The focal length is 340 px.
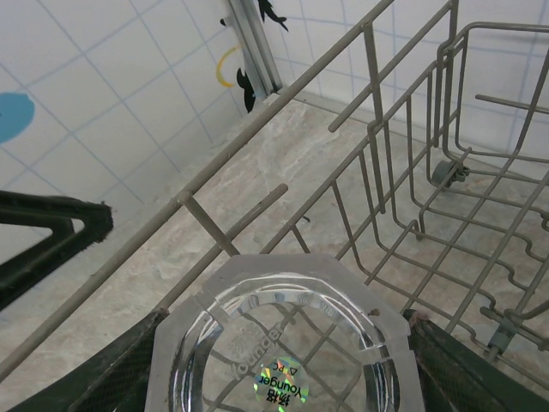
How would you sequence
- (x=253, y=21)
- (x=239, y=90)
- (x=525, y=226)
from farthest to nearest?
(x=239, y=90), (x=253, y=21), (x=525, y=226)

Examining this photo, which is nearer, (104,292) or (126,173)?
(104,292)

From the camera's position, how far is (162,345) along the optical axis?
8.3cm

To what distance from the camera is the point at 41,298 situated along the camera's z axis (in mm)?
472

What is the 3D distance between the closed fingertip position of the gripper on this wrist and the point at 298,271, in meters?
0.017

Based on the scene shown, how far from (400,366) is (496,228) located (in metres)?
0.294

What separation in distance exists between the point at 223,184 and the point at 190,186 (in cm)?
36.9

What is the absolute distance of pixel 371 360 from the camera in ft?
0.265

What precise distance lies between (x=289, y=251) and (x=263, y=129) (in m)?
0.241

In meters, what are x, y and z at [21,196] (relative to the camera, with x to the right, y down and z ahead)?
(-0.126, -0.005, 0.163)

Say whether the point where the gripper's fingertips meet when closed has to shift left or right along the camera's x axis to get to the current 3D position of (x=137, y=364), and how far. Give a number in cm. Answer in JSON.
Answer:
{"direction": "left", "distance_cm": 3.3}

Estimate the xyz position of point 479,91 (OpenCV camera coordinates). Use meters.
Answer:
(0.224, -0.128, 0.369)

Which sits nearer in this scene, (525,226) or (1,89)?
(525,226)

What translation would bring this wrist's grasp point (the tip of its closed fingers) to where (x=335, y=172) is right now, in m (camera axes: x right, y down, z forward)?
(0.035, -0.056, 0.120)

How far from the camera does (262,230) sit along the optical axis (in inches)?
16.53

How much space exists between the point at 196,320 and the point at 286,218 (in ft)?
1.094

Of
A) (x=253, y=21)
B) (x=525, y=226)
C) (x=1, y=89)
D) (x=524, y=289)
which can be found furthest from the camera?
(x=253, y=21)

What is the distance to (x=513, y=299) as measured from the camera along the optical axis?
28.2cm

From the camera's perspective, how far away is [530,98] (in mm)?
334

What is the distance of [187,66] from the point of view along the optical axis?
21.18 inches

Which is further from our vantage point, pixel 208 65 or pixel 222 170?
pixel 208 65

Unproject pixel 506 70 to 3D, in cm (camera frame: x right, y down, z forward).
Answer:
(22.9, -13.6, 33.2)

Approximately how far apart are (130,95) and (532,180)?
52.0 cm

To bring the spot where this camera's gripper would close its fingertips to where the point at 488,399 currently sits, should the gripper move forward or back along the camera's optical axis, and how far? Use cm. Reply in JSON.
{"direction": "back", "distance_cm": 4.1}

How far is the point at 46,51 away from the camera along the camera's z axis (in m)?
0.412

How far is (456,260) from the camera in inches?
12.58

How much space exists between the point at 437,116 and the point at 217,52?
406 mm
